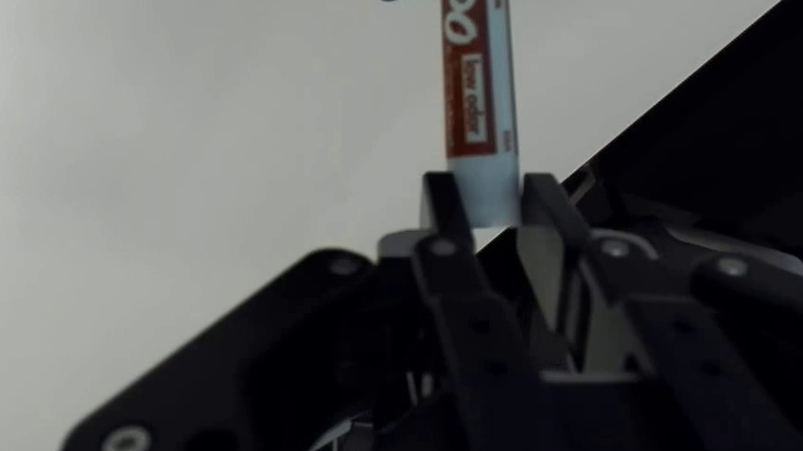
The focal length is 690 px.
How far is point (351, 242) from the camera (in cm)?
60.6
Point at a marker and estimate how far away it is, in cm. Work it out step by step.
Position in the image: (475, 10)
Endpoints: (441, 14), (509, 11)
Size in pixels = sqrt((509 - 441)**2 + (14 - 11)**2) = 68 px
Physical size ~ 1.7 cm
Depth = focal length * physical size / size in pixels = 690 * 1.7 / 68 = 17.2 cm
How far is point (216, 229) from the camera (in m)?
0.572
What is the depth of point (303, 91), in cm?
45.5
